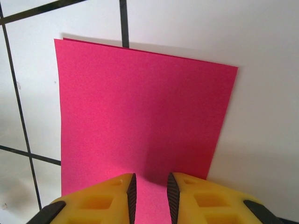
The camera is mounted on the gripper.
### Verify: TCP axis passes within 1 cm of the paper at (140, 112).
Nope.

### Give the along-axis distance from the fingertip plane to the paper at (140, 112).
About 1.5 cm.

